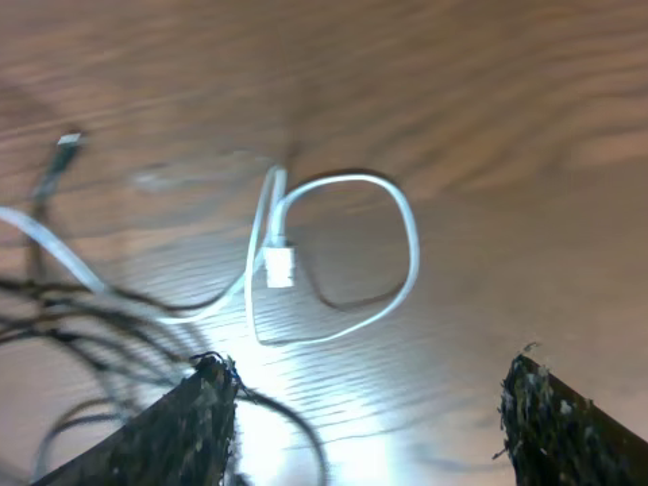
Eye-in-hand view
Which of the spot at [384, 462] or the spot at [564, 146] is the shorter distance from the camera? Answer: The spot at [564, 146]
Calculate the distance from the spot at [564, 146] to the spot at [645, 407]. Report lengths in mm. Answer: Around 215 mm
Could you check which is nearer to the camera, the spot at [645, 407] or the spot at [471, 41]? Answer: The spot at [471, 41]
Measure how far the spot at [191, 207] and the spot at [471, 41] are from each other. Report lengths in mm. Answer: Around 197 mm
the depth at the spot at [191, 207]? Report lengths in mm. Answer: Around 277 mm
